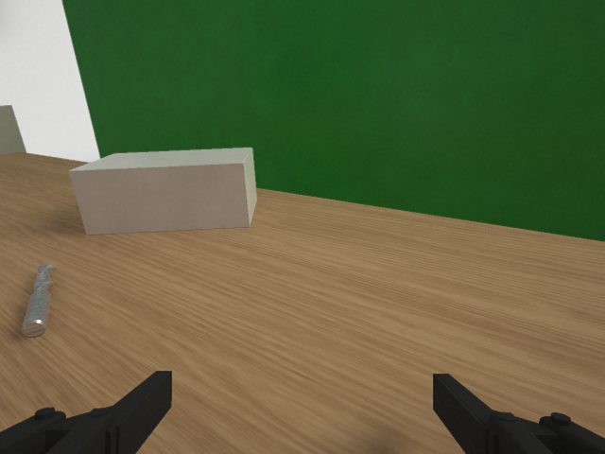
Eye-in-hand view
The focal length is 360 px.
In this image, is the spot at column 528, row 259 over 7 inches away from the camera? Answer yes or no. Yes
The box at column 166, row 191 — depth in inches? About 13.7 inches
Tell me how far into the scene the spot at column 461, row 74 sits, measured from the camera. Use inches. About 19.9 inches
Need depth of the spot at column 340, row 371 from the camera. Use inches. About 6.9 inches
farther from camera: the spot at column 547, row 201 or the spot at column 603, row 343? The spot at column 547, row 201
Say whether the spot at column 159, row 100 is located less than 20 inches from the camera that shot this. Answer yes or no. No
